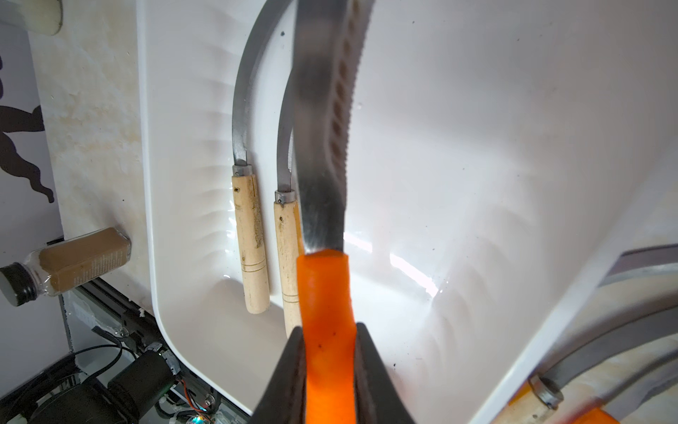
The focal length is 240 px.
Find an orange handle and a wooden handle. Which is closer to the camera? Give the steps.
Orange handle: pixel (328, 321), depth ≈ 7.7 cm
Wooden handle: pixel (245, 199), depth ≈ 21.1 cm
Comparison: 7.7 < 21.1
Answer: orange handle
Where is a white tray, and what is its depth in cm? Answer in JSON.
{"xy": [514, 151], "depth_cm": 13.8}
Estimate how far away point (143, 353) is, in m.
0.366
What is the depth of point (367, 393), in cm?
6.6
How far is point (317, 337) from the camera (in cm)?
7.8
